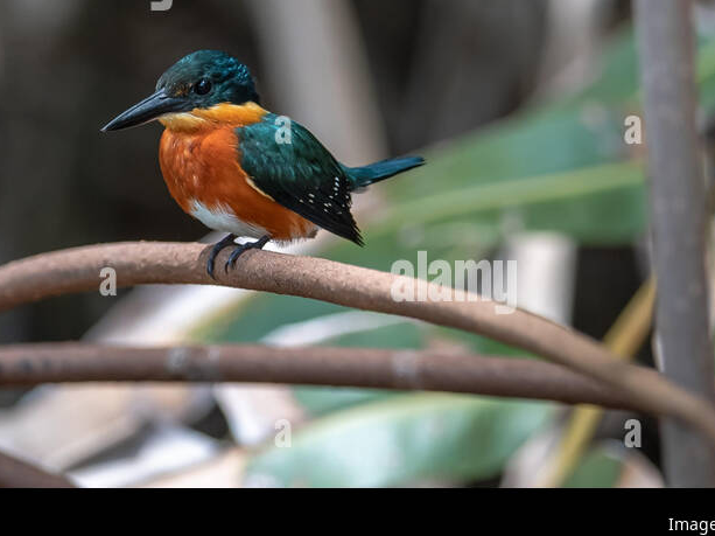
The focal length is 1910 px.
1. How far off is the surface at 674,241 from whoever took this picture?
~0.667 m.
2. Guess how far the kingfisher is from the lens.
~0.643 m.
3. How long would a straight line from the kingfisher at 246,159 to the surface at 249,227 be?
~0.023 m.
